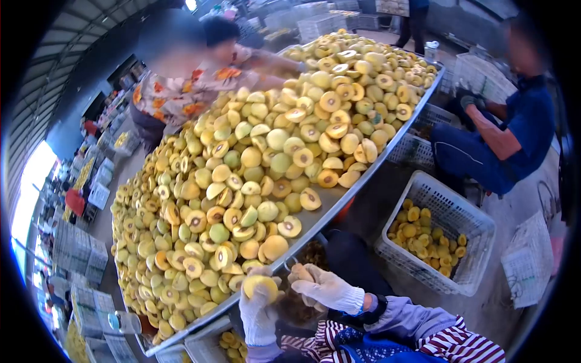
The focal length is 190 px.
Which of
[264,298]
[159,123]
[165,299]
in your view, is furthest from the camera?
[159,123]

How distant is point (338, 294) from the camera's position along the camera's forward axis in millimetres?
264

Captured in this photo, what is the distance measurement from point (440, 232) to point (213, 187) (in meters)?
1.09

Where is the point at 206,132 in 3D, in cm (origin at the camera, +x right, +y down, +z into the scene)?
(-32.1, -17.7, 65.4)

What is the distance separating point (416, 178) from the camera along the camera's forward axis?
2.276 feet

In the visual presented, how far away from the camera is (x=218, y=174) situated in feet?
1.82

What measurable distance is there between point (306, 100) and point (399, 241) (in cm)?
70.5

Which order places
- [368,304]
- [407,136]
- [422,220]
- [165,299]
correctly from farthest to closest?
[407,136] → [422,220] → [165,299] → [368,304]

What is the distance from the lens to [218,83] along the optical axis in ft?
2.16

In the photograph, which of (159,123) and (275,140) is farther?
(159,123)

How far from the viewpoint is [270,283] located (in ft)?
0.99

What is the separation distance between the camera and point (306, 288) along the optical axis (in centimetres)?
27.2

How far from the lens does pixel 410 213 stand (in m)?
0.76

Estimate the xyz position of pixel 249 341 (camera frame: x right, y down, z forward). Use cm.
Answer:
(-7.9, 31.5, 25.0)

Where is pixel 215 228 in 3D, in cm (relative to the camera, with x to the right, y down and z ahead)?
(-22.0, 14.9, 50.7)

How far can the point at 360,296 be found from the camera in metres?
0.26

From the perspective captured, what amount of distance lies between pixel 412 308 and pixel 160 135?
1.39 m

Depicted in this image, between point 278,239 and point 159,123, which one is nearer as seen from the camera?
point 278,239

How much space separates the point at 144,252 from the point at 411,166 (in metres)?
1.40

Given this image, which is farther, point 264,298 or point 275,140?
point 275,140

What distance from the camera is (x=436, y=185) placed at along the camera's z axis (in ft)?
2.12

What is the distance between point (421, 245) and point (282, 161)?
2.410ft

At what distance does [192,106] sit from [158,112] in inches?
8.52
